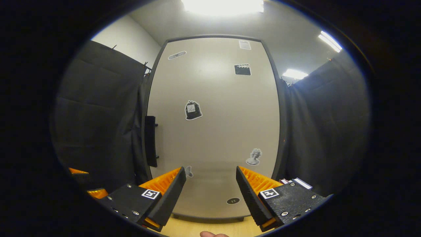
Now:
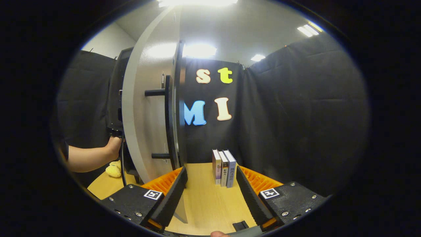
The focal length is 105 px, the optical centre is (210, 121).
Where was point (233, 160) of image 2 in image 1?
hidden
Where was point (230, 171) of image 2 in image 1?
hidden
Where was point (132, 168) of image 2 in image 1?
hidden
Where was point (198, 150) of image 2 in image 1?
hidden
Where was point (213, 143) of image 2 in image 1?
hidden
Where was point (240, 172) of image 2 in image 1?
on the gripper
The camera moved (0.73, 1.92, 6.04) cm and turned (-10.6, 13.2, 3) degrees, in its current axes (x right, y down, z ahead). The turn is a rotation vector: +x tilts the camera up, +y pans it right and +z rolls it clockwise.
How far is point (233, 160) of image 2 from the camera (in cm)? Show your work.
Same point in image 1: hidden, so can't triangulate
Depth by eye ≈ 46.7 cm
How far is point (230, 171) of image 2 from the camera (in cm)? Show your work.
Same point in image 1: hidden, so can't triangulate
Depth by eye ≈ 46.6 cm
